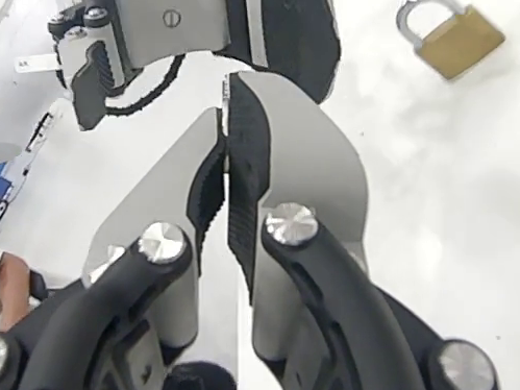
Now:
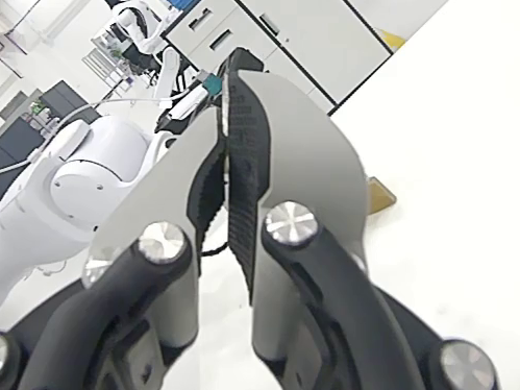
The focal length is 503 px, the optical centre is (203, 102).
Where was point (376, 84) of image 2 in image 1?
out of view
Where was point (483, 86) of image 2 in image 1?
out of view
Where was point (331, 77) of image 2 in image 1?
out of view
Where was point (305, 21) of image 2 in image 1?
out of view
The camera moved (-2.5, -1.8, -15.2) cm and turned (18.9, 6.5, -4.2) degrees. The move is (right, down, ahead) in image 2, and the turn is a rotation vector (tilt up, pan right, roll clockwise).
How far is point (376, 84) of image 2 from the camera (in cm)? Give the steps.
Same point in image 1: out of view, so can't triangulate
Depth ≈ 65.7 cm
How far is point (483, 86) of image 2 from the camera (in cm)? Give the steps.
Same point in image 1: out of view, so can't triangulate
Depth ≈ 46.9 cm
